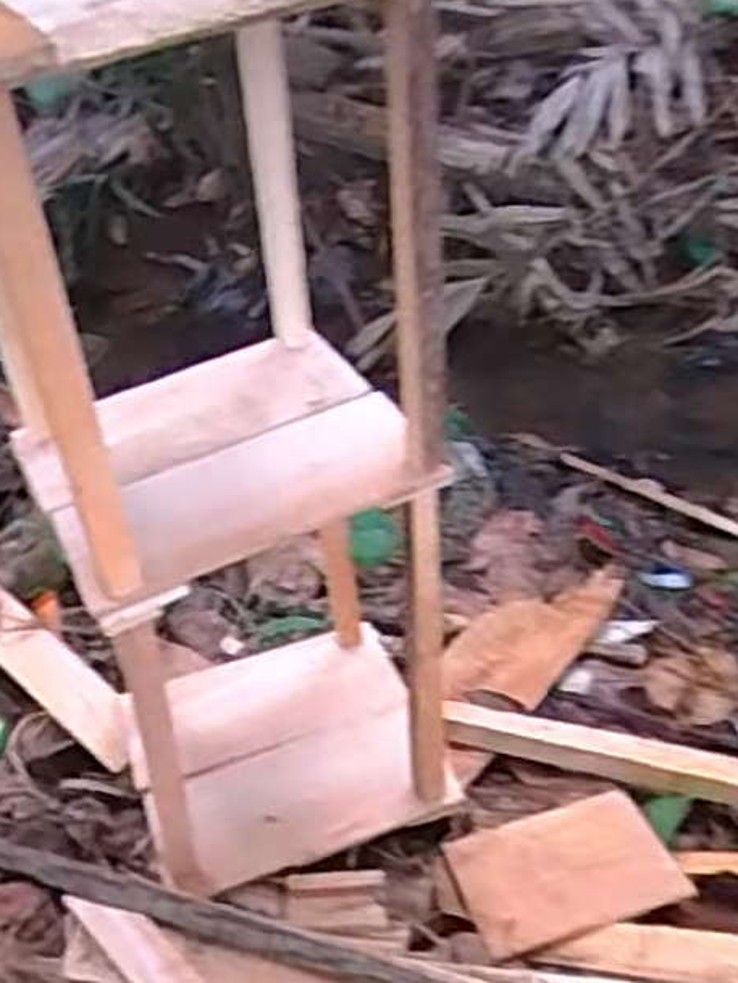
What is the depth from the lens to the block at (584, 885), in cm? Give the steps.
Edge pixels: (464, 908), (662, 842)
True size across the line of sight ≈ 15.4 cm
Size in the image = √((662 - 464)² + (908 - 842)²) = 209 px
Focal length ≈ 1050 px
Depth = focal length × true size / size in the image = 1050 × 15.4 / 209 = 77.4 cm
